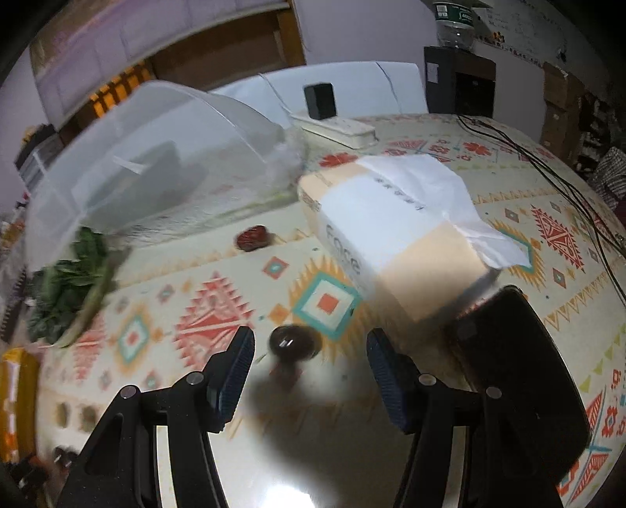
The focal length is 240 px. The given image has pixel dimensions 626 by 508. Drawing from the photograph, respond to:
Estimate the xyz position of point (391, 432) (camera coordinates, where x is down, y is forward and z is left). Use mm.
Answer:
(94, 110, -47)

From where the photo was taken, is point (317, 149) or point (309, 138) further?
point (309, 138)

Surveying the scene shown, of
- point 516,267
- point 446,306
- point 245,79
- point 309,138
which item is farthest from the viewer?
point 245,79

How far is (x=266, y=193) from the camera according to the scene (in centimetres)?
22.8

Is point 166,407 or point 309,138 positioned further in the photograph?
point 309,138

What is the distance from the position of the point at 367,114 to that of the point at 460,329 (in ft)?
2.38

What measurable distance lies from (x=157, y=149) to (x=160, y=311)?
21.6 centimetres

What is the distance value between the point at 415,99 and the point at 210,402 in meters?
0.87

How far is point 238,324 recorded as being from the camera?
0.17 meters

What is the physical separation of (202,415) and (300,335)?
0.08m

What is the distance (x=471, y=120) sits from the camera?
1.256 ft

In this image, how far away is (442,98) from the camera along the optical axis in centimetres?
83.8

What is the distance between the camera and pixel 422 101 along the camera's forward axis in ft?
1.89

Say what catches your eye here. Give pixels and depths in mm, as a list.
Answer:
- red date [254, 238]: 208 mm
- dark round fruit [291, 344]: 136 mm
- tissue pack [395, 226]: 123 mm

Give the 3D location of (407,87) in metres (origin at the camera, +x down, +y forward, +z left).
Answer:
(-0.579, 0.550, -0.310)

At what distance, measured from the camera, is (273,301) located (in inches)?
7.17

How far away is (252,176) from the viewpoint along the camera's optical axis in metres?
0.23

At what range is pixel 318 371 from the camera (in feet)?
0.47
